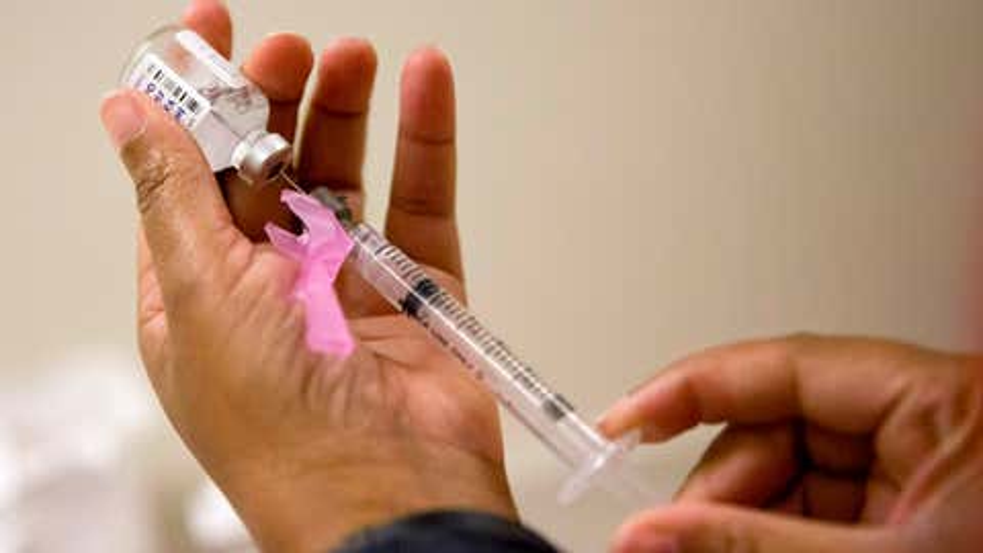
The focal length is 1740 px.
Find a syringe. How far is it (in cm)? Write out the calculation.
Position in the image: (492, 363)
Opposite edges: (287, 179), (648, 502)
Size in the image = sqrt((648 - 287)**2 + (502 - 179)**2) = 484 px
Actual size ~ 10.6 cm
Depth = focal length * actual size / size in the image = 1740 * 10.6 / 484 = 38.1 cm
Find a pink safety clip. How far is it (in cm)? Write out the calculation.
Position in the image: (316, 271)
Opposite edges: (300, 193), (336, 355)
Size in the image = sqrt((336 - 300)**2 + (355 - 193)**2) = 166 px
Actual size ~ 3.8 cm
Depth = focal length * actual size / size in the image = 1740 * 3.8 / 166 = 39.8 cm
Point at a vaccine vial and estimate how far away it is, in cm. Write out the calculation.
Position in the image: (209, 103)
Opposite edges: (146, 39), (279, 173)
Size in the image = sqrt((279 - 146)**2 + (173 - 39)**2) = 189 px
Actual size ~ 4.4 cm
Depth = focal length * actual size / size in the image = 1740 * 4.4 / 189 = 40.5 cm
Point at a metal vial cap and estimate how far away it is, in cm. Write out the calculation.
Position in the image: (261, 156)
Opposite edges: (240, 171), (287, 142)
Size in the image = sqrt((287 - 240)**2 + (171 - 142)**2) = 55 px
Actual size ~ 1.3 cm
Depth = focal length * actual size / size in the image = 1740 * 1.3 / 55 = 41.1 cm
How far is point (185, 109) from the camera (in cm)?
40.1
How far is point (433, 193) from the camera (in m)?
0.45
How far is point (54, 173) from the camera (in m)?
0.52
